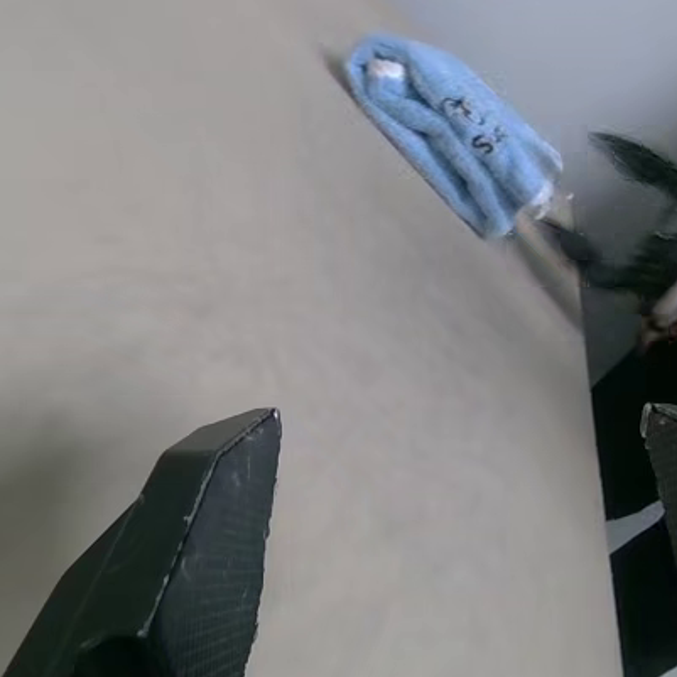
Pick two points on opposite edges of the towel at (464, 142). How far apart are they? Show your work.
Physical span ~ 15.6 cm
Edge pixels: (360, 42), (539, 214)
Apparent span = sqrt((539 - 360)**2 + (214 - 42)**2) = 248 px
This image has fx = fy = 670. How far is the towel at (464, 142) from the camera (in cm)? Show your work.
Depth = focal length * physical span / apparent span = 670 * 15.6 / 248 = 42.1 cm
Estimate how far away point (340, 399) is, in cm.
21.9
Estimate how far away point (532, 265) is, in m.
0.53
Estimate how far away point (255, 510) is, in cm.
9.1
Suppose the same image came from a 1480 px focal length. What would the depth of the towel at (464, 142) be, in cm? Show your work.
Depth = focal length * physical span / apparent span = 1480 * 15.6 / 248 = 93.1 cm
